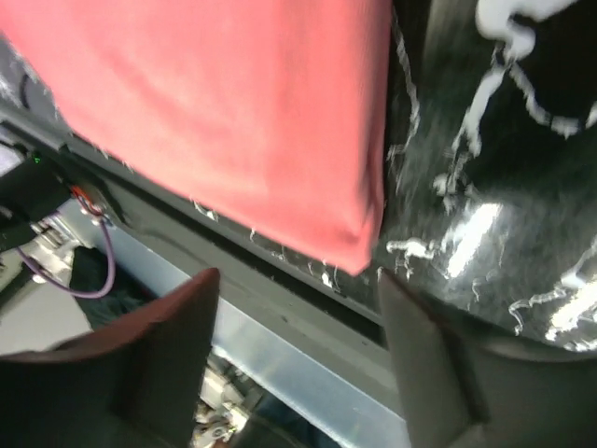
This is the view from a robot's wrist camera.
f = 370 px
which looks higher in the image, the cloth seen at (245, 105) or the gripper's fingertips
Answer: the cloth seen at (245, 105)
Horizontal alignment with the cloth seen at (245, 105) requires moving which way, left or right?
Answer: left
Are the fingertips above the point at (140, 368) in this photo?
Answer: yes
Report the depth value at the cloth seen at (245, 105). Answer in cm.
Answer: 13.7 centimeters
